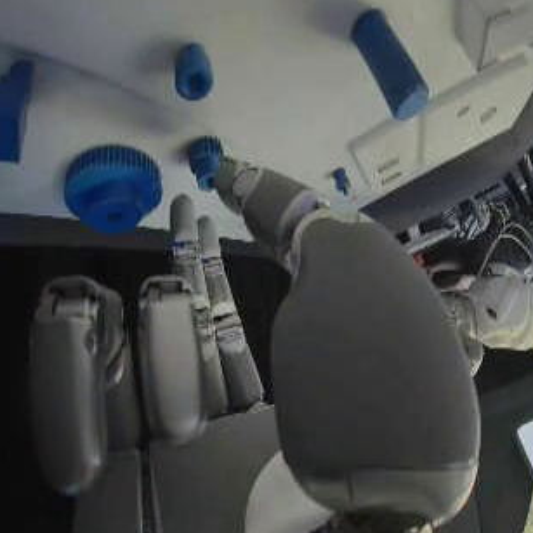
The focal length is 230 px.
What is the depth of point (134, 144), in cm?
10.8
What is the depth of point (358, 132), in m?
0.161
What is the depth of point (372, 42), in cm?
6.9
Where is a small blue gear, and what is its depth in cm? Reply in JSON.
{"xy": [205, 158], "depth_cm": 12.3}
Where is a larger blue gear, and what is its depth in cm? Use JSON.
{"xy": [111, 186], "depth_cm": 10.9}
